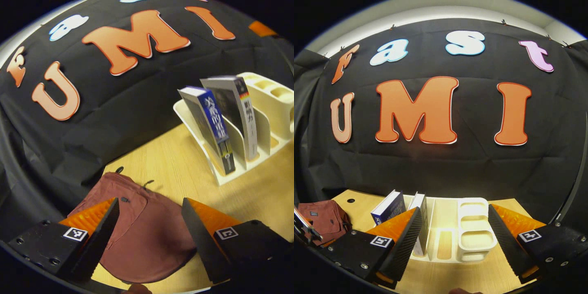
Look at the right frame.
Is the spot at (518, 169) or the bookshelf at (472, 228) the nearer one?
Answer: the bookshelf at (472, 228)
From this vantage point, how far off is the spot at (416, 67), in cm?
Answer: 48.1 cm
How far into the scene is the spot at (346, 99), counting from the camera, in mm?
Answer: 527 mm
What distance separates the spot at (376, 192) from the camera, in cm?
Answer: 67.0 cm
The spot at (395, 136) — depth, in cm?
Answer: 54.2 cm
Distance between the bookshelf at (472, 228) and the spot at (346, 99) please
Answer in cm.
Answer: 83.4 cm
